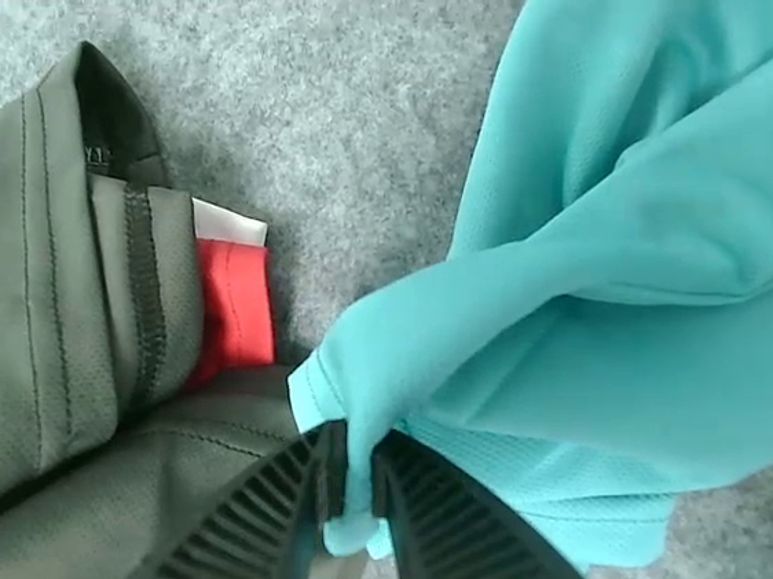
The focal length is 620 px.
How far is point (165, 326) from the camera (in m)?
0.165
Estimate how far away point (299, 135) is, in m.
0.196
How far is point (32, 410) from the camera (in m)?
0.144
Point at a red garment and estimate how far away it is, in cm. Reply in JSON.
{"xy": [231, 310], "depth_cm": 18.1}
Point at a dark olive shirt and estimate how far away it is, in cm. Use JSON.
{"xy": [47, 315], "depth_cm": 15.6}
